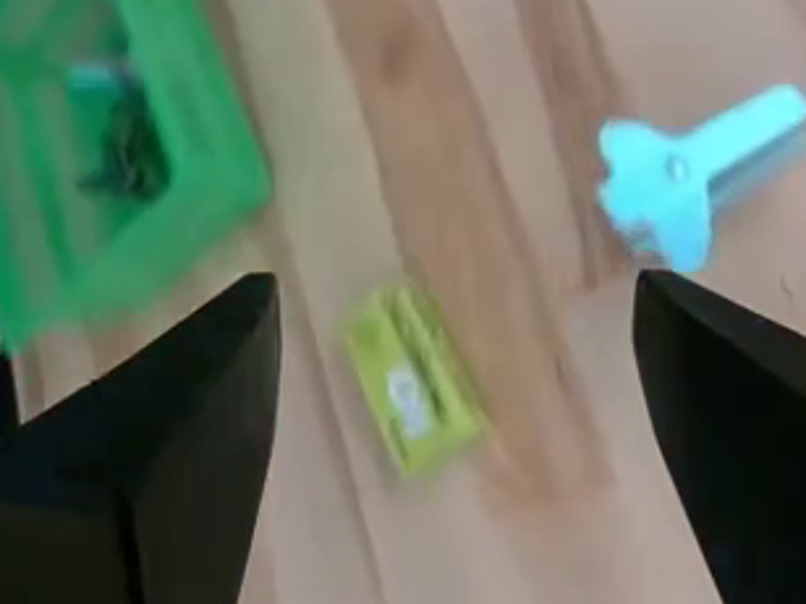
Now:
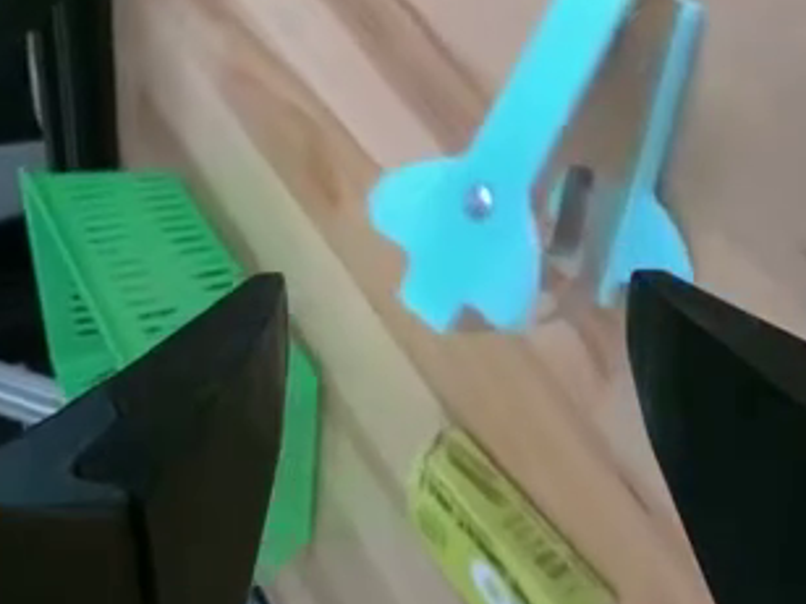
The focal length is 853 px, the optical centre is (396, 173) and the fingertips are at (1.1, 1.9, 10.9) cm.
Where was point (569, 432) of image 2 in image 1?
[527, 315]
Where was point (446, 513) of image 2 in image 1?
[392, 328]
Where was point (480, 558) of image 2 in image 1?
[406, 367]
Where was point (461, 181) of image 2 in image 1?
[666, 155]
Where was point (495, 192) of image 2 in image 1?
[687, 173]
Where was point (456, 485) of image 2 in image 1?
[413, 313]
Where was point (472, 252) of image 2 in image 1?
[668, 192]
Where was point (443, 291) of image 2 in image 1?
[642, 203]
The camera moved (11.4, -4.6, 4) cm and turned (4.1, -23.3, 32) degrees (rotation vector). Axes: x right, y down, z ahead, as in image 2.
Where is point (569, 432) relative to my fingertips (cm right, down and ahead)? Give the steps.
Match in image 1: (527, 315)
Lens distortion: small
Corrected for the turn = (527, 315) rotated by (-4.1, 23.3, -32) degrees = (1005, 190)
Disparity in x = 1005 - 569 = 436 px
Pixels from centre = 1005 - 396 = 609 px
Depth = (focal length * move right - pixels from centre * move ahead) / disparity = (853 * 11.4 - 609 * 4) / 436 = (9724.2 - 2436) / 436 = 7288.2 / 436 = 16.7 cm
Right of the camera = (x - centre x) * depth / focal length = (569 - 396) * 16.7 / 853 = 3.4 cm
Down from the camera = (y - centre y) * depth / focal length = (432 - 173) * 16.7 / 853 = 5.1 cm
From the fingertips = (right, down, depth) - fingertips = (3.4, 5.1, 16.7) - (1.1, 1.9, 10.9) = (2.3, 3.2, 5.8) cm
Between the fingers? no
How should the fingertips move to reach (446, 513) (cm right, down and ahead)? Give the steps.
Match in image 1: (392, 328)
Lens distortion: small
Corrected for the turn = (392, 328) rotated by (-4.1, 23.3, -32) degrees = (858, 282)
Disparity in x = 858 - 446 = 412 px
Pixels from centre = 858 - 396 = 462 px
Depth = (focal length * move right - pixels from centre * move ahead) / disparity = (853 * 11.4 - 462 * 4) / 412 = (9724.2 - 1848) / 412 = 7876.2 / 412 = 19.1 cm
Right of the camera = (x - centre x) * depth / focal length = (446 - 396) * 19.1 / 853 = 1.1 cm
Down from the camera = (y - centre y) * depth / focal length = (513 - 173) * 19.1 / 853 = 7.6 cm
From the fingertips = (right, down, depth) - fingertips = (1.1, 7.6, 19.1) - (1.1, 1.9, 10.9) = (0.0, 5.7, 8.2) cm
Between the fingers? no
